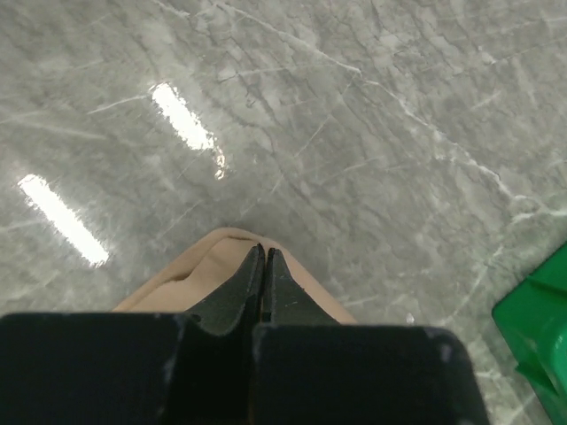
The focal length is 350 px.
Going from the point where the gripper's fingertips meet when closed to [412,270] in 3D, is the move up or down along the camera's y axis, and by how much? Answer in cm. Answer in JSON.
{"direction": "down", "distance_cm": 2.2}

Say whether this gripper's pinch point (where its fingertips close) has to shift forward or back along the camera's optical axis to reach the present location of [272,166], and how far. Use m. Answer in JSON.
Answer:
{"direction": "forward", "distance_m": 0.062}

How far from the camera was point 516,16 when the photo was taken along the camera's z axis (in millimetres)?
242

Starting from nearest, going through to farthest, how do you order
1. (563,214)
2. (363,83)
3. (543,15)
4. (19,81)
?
1. (19,81)
2. (363,83)
3. (543,15)
4. (563,214)

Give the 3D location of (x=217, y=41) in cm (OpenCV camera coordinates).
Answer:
(-3.6, -9.8, 19.4)

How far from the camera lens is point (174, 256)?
20.3 centimetres

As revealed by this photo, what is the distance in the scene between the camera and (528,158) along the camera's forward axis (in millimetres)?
261

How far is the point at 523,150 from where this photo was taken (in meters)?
0.259

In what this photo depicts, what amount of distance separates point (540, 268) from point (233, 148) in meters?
0.253

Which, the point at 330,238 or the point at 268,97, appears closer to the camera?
the point at 268,97

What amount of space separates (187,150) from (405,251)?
160 millimetres

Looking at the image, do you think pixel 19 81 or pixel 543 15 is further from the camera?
pixel 543 15

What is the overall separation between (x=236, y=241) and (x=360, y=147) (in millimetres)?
99

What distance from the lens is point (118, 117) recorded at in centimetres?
18.6

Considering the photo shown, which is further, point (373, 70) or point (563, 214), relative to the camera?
point (563, 214)

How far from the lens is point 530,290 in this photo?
25.8cm

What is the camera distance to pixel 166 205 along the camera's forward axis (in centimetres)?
19.8

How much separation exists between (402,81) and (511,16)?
3.87 inches

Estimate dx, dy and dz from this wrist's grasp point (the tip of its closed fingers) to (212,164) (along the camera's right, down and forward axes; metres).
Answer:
(-0.035, -0.047, 0.052)

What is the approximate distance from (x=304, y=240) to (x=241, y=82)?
10.3cm

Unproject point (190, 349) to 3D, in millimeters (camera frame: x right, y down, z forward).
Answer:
(-11, 16, 40)

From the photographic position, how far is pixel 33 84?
0.571 feet

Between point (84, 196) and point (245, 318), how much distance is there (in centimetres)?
15.1

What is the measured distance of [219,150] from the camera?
20.2cm

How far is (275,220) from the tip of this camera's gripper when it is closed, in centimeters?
6.8

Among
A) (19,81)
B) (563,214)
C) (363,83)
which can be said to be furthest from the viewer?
(563,214)

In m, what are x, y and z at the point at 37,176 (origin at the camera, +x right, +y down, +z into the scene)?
(-0.128, -0.020, 0.180)
